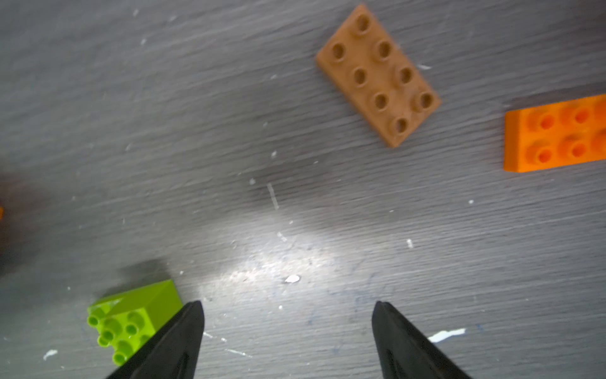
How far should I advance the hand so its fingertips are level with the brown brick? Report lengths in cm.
5.9
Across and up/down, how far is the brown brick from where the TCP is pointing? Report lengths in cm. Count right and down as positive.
[+4.1, -8.8]
